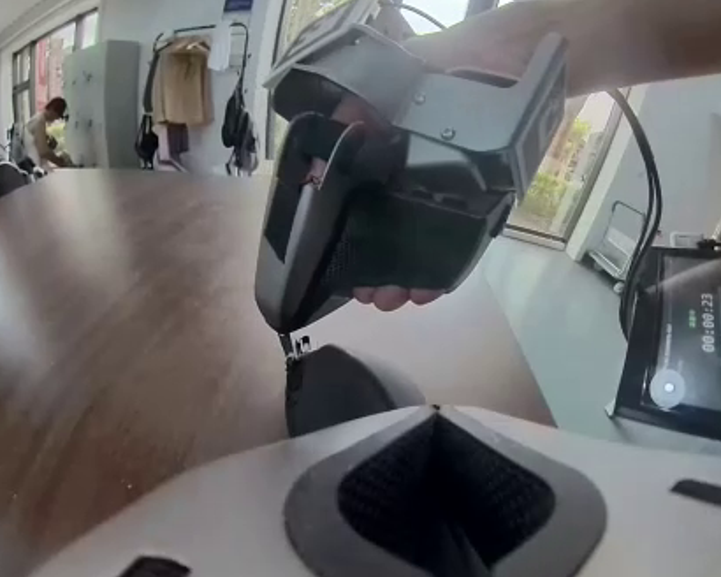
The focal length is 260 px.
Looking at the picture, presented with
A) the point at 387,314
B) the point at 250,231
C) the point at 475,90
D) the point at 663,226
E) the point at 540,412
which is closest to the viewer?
the point at 475,90

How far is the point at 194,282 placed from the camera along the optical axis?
0.926 ft

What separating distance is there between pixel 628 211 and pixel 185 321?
336.2 cm

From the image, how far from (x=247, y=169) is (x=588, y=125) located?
134.15 inches

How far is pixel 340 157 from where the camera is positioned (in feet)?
0.389

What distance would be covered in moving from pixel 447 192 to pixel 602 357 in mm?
1869

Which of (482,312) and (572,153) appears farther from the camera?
(572,153)

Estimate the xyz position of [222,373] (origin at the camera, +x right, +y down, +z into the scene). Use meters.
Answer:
(-0.105, 0.063, 0.196)

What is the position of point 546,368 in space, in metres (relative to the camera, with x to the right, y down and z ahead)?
(0.961, 0.448, 1.164)

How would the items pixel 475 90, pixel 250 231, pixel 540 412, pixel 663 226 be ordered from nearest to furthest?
pixel 475 90 → pixel 540 412 → pixel 250 231 → pixel 663 226

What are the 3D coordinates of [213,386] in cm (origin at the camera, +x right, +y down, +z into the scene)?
(-10.8, 6.9, 18.6)

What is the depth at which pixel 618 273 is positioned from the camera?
6.145 ft

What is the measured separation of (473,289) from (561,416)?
1119mm

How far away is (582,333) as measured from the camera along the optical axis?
4.559ft

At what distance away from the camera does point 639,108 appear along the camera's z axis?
1347 millimetres

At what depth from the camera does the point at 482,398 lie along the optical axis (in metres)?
0.196

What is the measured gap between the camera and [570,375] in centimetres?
110.8

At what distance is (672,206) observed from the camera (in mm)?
1674

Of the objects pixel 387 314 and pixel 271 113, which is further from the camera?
pixel 271 113

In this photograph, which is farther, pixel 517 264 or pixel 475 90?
pixel 517 264

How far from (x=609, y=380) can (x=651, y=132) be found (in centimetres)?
263.5

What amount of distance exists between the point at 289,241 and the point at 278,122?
3105 millimetres

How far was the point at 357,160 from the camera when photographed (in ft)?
0.390
